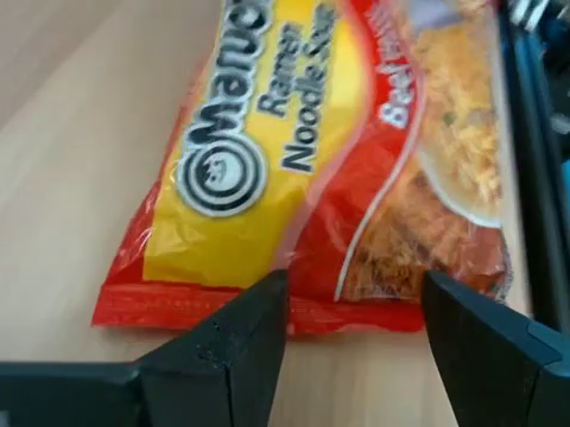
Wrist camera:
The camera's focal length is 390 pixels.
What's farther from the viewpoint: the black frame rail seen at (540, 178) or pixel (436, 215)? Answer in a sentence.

Ranking the black frame rail seen at (540, 178) and pixel (436, 215) by depth, the farther comes out as the black frame rail seen at (540, 178).

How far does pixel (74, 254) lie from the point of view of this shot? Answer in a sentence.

Seen from the camera, pixel (74, 254) lies at a depth of 10.6 cm.

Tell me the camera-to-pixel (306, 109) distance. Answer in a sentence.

Pixel (306, 109) sits 11.2 cm from the camera.

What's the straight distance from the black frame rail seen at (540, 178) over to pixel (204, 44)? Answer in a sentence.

The segment joining the black frame rail seen at (540, 178) and pixel (204, 44) has a length of 16.6 cm.

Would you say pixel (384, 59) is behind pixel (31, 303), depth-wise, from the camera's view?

Yes.

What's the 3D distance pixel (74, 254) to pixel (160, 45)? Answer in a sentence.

distance from pixel (74, 254) to pixel (160, 45) is roughly 8.7 cm

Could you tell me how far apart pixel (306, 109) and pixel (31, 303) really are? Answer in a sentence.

Measured point to point, pixel (306, 109) and pixel (31, 303) are 8.7 cm apart.

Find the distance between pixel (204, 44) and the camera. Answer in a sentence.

From the lens, pixel (204, 44) is about 15.7 cm away.

